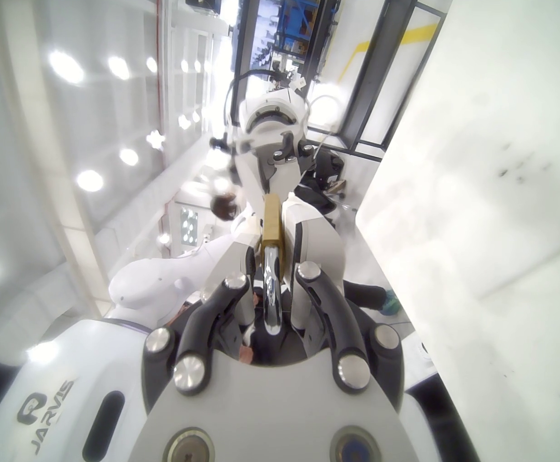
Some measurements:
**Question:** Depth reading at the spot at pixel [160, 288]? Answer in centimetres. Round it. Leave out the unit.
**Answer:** 42

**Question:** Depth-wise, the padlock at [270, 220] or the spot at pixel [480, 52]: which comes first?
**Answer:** padlock at [270, 220]

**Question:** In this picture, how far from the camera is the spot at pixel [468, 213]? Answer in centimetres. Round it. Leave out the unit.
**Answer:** 28

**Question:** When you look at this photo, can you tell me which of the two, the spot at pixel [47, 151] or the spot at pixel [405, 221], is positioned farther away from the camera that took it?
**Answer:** spot at pixel [47, 151]

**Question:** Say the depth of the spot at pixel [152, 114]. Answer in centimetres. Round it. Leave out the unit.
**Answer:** 420

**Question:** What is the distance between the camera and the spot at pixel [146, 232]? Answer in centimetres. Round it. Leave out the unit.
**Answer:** 468

